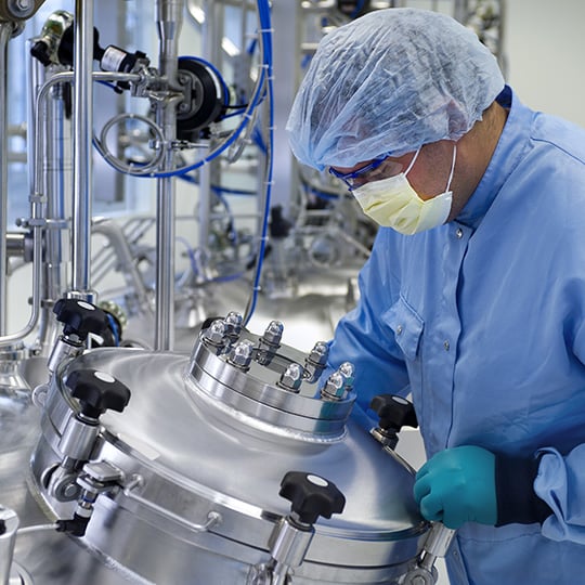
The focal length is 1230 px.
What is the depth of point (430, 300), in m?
2.230
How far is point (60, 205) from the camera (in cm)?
241.2
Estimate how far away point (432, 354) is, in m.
2.183
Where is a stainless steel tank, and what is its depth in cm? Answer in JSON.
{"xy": [217, 470], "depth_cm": 174.9}
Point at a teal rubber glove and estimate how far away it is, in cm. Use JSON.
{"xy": [458, 486], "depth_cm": 187.4}
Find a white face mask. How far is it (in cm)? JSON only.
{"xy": [404, 203], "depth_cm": 206.8}
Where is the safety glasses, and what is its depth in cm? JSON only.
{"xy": [359, 173], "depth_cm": 207.9}
